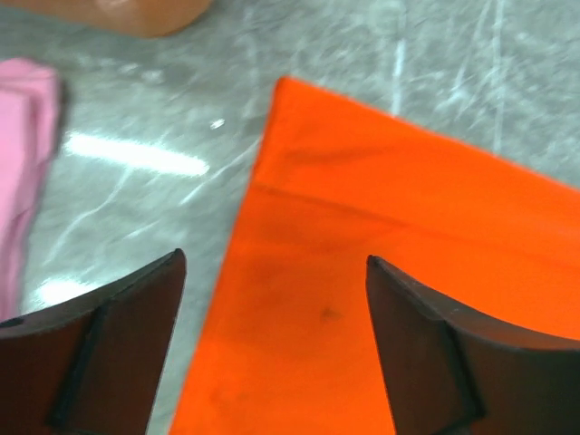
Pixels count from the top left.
Of the spot at pixel (x=51, y=254) and the spot at pixel (x=525, y=255), the more distant from the viewpoint is the spot at pixel (x=525, y=255).
The range from the camera to the spot at pixel (x=140, y=273) is 4.6 inches.
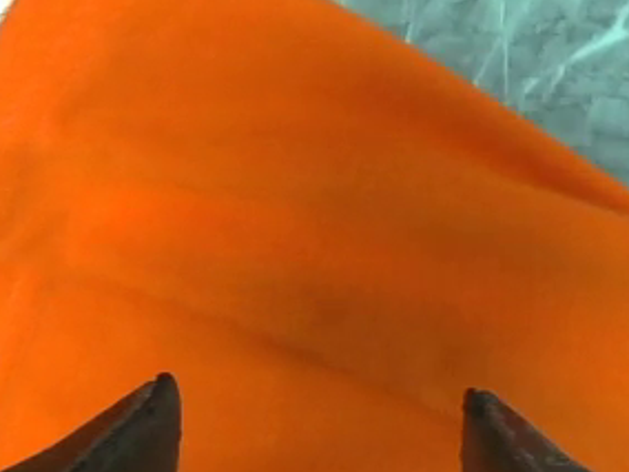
Of the spot at pixel (x=178, y=131) and the spot at pixel (x=479, y=422), the more distant from the viewpoint is the spot at pixel (x=178, y=131).
The range from the camera to the spot at pixel (x=227, y=131) is 8.1 inches.
